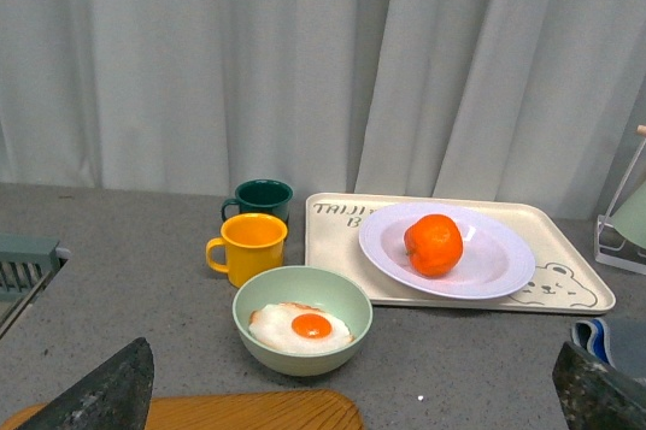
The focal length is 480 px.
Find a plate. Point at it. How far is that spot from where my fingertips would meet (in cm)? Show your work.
Where the fingertips would meet: pixel (354, 355), depth ≈ 10.2 cm
Plate: pixel (497, 264), depth ≈ 63.3 cm
Forward = object depth - fingertip depth = 63.3 - 10.2 = 53.1 cm
Right of the fingertips ≈ 24.3 cm
Down from the fingertips ≈ -2.4 cm
Distance = √(forward² + right² + down²) = √(53.1² + 24.3² + (-2.4)²) = 58.4 cm
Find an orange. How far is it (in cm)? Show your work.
Position in the image: (433, 237)
Opposite edges: (423, 216), (445, 272)
Span in pixels = √((445 - 423)² + (272 - 216)²) = 60 px
Actual span ≈ 7.5 cm
Distance = focal length × actual span / span in pixels = 480 × 7.5 / 60 = 60.0 cm
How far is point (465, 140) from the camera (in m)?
0.69
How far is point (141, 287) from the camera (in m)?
0.57
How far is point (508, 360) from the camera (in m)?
0.49
